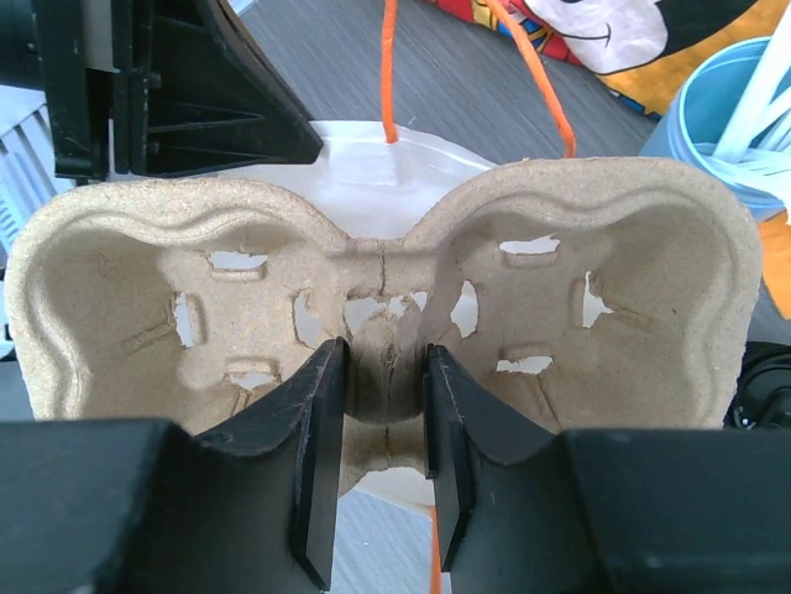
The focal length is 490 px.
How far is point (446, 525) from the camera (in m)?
0.090
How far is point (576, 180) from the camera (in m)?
0.128
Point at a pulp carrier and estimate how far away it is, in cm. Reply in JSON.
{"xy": [561, 292], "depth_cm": 17.3}
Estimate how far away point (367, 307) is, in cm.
13.6
